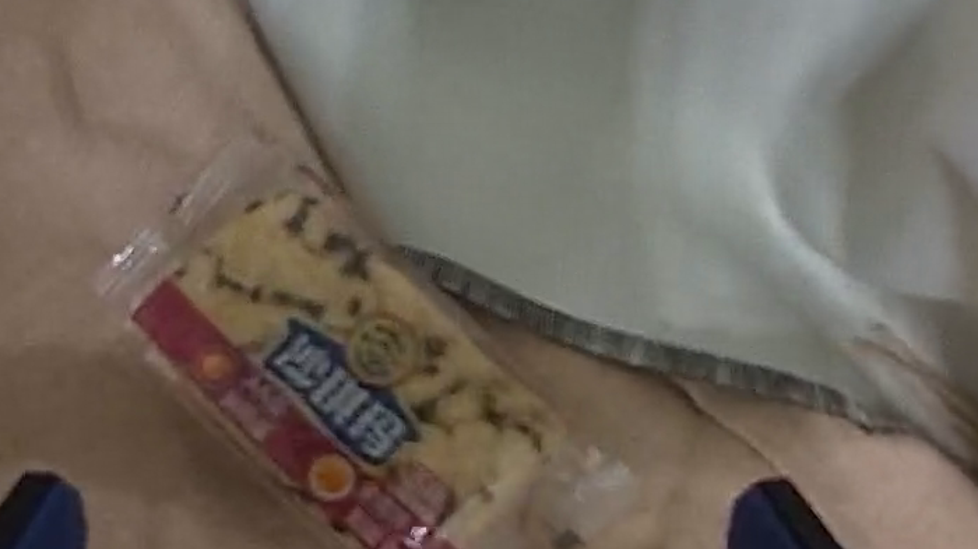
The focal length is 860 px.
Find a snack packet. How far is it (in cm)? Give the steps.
Pixel: (369, 404)
Edges: (279, 491), (452, 310)
Size in the image = √((452 - 279)² + (491 - 310)²) = 250 px
Physical size ≈ 3.9 cm
Depth = focal length · physical size / size in the image = 860 · 3.9 / 250 = 13.4 cm
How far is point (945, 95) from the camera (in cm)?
11.5
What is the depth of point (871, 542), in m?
0.16
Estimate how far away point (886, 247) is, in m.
0.16
